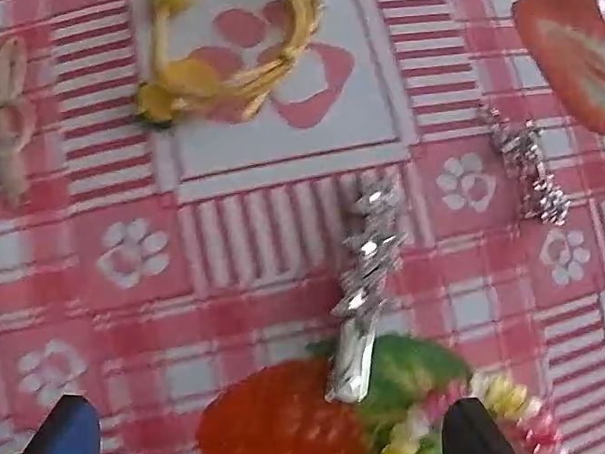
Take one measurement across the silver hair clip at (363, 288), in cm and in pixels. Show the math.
Physical size ≈ 6.3 cm
Opposite edges: (339, 401), (387, 179)
Apparent size = sqrt((387 - 339)^2 + (401 - 179)^2) = 227 px
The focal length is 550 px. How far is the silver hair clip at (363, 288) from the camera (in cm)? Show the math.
Distance = focal length * physical size / apparent size = 550 * 6.3 / 227 = 15.3 cm
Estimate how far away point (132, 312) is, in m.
0.15
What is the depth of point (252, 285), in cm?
14.9
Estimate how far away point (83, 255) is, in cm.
14.6
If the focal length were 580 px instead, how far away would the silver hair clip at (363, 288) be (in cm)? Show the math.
Distance = focal length * physical size / apparent size = 580 * 6.3 / 227 = 16.1 cm
